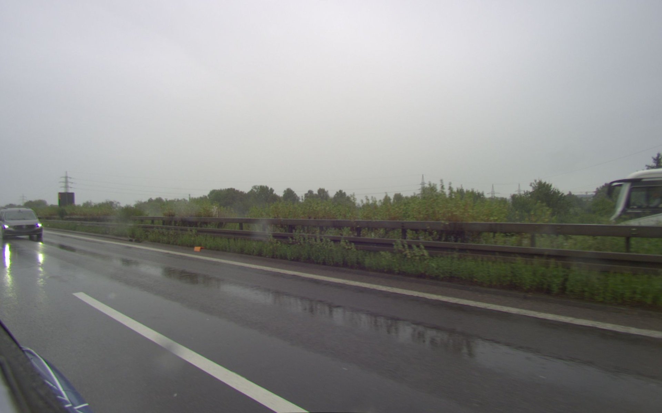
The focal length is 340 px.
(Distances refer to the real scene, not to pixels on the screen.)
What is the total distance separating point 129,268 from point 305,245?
14930 mm

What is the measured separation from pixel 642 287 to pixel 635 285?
104 millimetres

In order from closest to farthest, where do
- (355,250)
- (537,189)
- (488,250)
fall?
1. (488,250)
2. (355,250)
3. (537,189)

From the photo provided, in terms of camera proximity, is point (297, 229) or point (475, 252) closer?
point (475, 252)

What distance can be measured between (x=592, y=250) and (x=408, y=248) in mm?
3235

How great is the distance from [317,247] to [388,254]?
6.16 feet

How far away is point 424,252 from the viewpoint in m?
7.13

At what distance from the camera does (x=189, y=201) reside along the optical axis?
15026 mm

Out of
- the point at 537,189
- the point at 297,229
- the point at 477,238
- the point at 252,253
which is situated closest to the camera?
the point at 477,238

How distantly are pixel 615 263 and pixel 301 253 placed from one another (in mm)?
6655

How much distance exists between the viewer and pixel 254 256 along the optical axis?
1092cm

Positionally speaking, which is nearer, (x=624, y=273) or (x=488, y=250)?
(x=624, y=273)

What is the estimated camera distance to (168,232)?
15553 millimetres

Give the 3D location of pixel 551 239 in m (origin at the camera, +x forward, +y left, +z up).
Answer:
(7.21, -4.74, -0.70)

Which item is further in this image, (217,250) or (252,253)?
(217,250)

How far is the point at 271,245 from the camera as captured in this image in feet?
34.6

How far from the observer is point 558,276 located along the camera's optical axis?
5669mm

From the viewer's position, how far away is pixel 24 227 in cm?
2209

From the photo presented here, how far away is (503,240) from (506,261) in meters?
1.00

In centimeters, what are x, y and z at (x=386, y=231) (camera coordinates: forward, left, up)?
(860, -152, -63)

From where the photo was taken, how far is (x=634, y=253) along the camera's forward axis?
19.4ft

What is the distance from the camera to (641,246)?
591 cm

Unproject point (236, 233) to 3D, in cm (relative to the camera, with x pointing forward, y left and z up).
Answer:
(1199, 311, -95)
